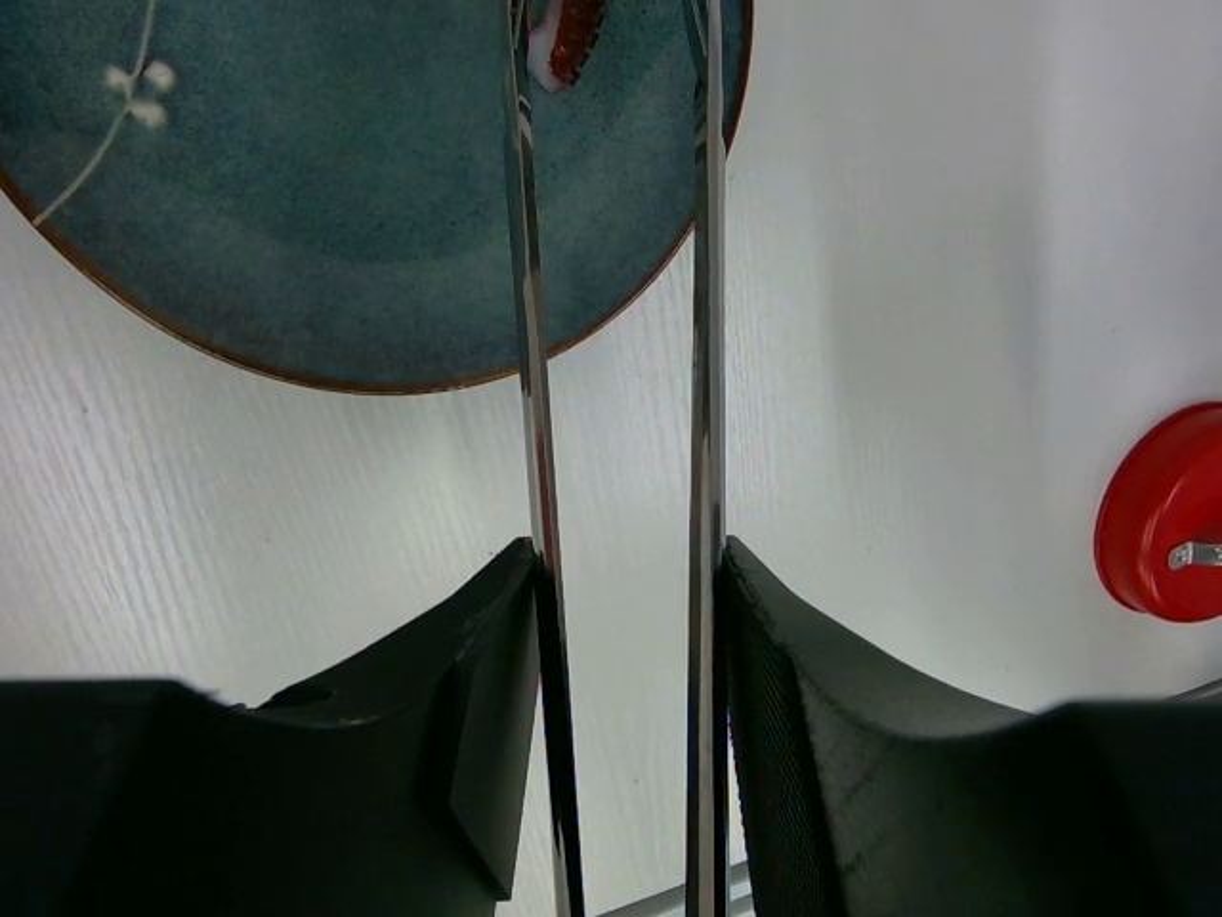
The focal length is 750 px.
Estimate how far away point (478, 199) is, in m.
0.228
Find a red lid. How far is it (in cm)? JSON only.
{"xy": [1159, 507], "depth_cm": 33.5}
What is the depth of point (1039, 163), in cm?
28.6
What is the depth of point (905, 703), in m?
0.070
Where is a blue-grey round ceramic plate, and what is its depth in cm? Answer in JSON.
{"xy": [291, 195], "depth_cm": 21.4}
